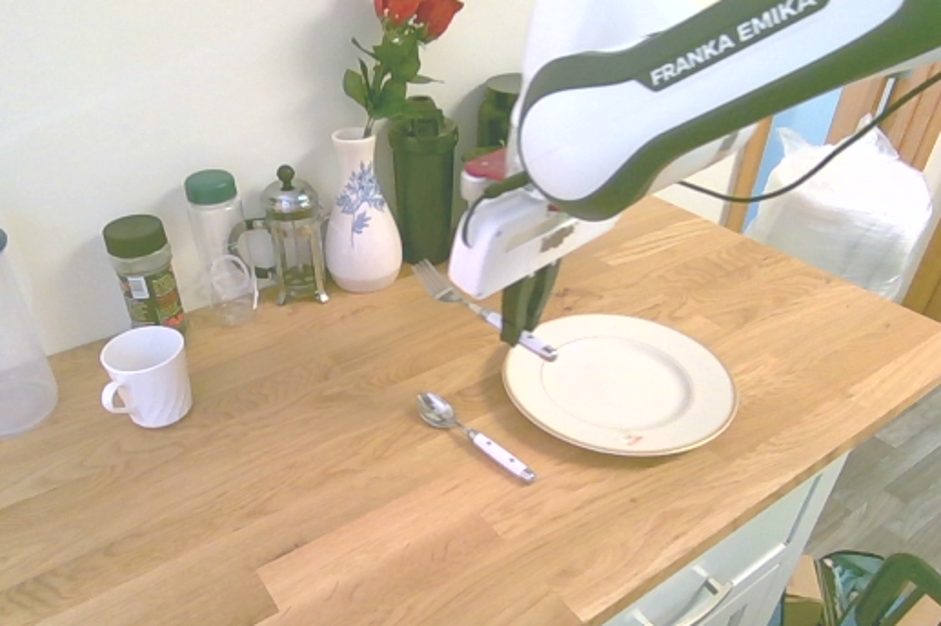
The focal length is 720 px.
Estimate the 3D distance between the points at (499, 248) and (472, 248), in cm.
2.2
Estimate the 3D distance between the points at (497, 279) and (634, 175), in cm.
20.1
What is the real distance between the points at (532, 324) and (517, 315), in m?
0.03
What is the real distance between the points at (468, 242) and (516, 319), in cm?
14.3
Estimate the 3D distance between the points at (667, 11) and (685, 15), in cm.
1.2
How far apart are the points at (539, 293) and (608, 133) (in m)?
0.28
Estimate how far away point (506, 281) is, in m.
0.61
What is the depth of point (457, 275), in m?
0.59
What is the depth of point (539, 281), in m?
0.67
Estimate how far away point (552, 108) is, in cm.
41.6
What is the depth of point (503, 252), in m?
0.58
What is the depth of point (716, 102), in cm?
36.0
